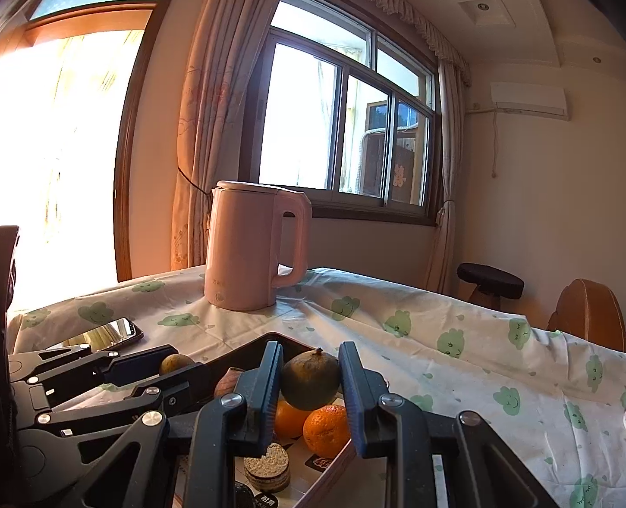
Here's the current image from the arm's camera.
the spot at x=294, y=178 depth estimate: 1.43m
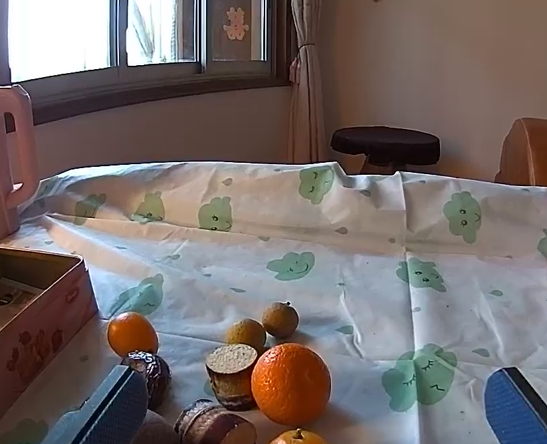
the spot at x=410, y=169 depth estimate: 2.21m
